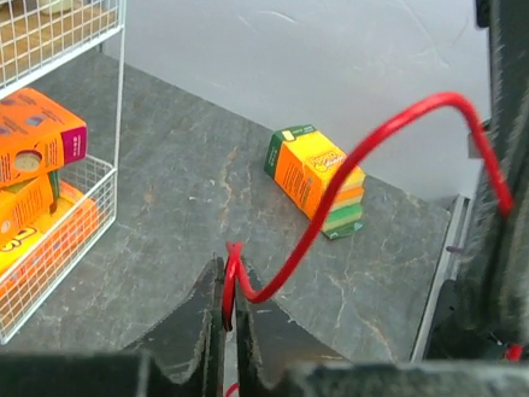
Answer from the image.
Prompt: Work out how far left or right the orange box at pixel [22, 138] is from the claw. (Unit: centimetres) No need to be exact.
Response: That's 19 centimetres left.

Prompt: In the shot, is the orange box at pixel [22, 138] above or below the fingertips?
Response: The orange box at pixel [22, 138] appears above the fingertips in the shot.

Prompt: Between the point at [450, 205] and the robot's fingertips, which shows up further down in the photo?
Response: In the photo, the robot's fingertips appear further down.

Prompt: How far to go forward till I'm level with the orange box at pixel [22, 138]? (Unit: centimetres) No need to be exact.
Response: That'd be 25 centimetres.

